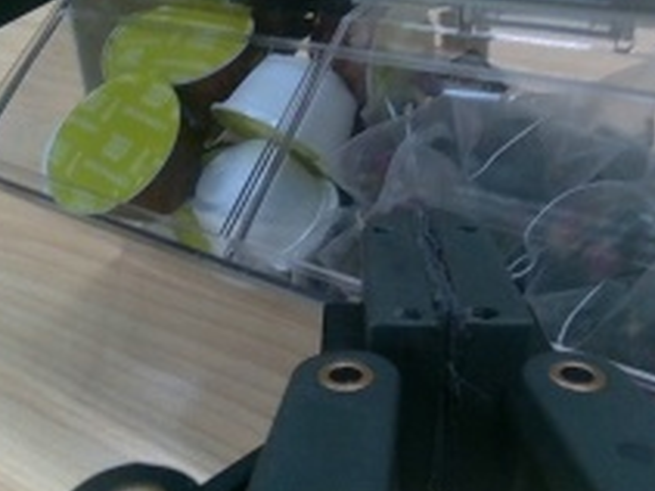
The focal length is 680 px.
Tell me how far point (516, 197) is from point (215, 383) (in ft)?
0.441

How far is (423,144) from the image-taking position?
21.8cm

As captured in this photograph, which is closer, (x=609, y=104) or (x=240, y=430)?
(x=609, y=104)

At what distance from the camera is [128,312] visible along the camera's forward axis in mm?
301

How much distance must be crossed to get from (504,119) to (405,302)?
0.486 ft

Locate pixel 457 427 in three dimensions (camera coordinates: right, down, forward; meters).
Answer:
(0.016, 0.022, 0.080)

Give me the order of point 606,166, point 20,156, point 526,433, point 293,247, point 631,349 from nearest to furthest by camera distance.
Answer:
1. point 526,433
2. point 631,349
3. point 606,166
4. point 293,247
5. point 20,156

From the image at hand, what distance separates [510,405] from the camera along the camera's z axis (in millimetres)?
77

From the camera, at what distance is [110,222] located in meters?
0.218

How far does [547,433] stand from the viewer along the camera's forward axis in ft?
0.212

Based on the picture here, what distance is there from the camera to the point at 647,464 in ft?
0.187

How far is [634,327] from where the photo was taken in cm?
16.7

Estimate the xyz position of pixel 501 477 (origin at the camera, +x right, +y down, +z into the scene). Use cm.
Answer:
(2.1, 2.8, 8.1)

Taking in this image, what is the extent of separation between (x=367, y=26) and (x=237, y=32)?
49mm

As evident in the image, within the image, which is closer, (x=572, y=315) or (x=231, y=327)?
(x=572, y=315)

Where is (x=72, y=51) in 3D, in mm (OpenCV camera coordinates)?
(-102, -78, 275)

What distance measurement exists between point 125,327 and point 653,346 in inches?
8.35

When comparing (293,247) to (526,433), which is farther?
(293,247)

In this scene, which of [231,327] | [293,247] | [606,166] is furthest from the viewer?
[231,327]

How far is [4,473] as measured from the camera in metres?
0.249

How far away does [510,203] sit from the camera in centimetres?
20.5

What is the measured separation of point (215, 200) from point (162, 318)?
8.3cm
